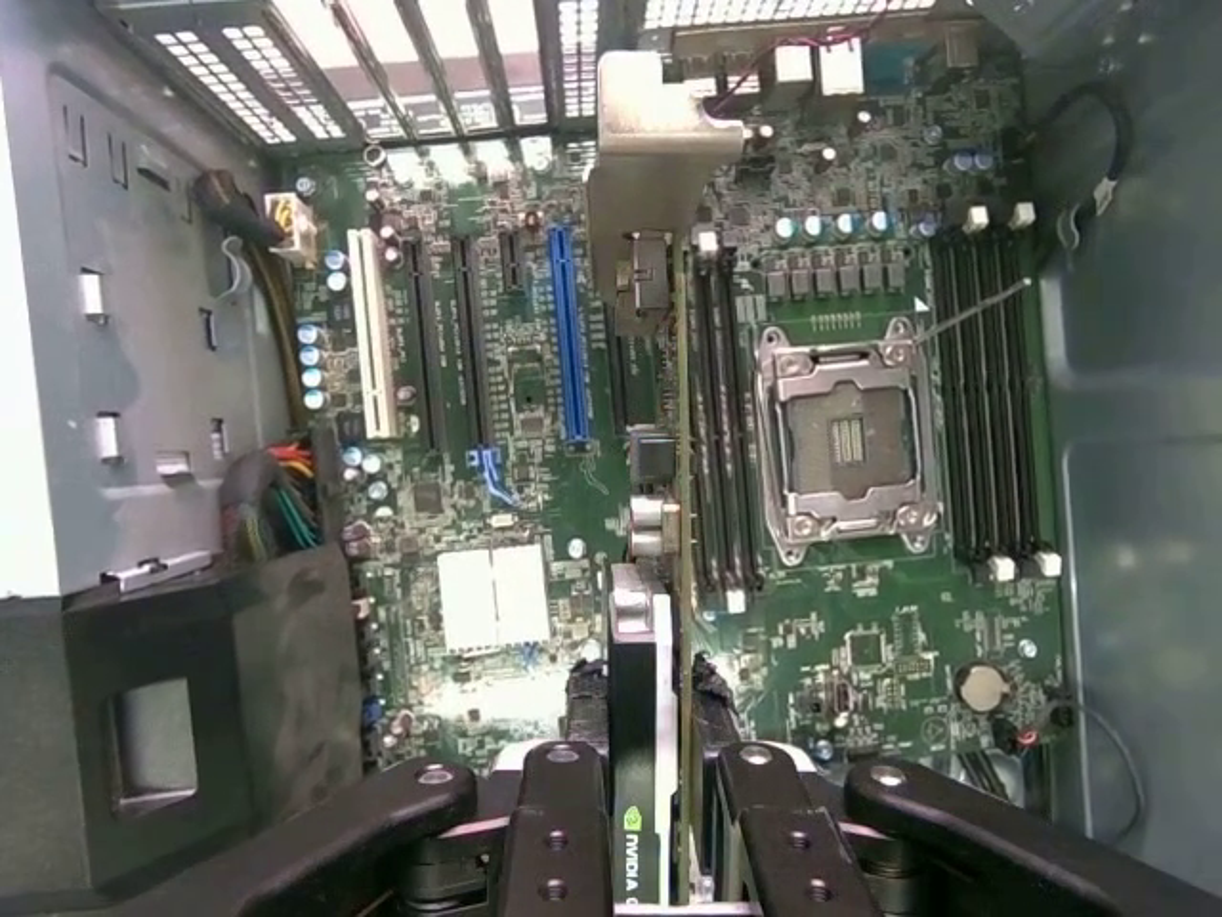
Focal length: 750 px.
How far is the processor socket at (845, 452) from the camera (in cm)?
32.2
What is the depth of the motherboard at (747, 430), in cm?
32.3
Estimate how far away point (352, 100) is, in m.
0.278
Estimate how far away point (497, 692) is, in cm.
32.6
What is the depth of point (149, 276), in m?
0.229
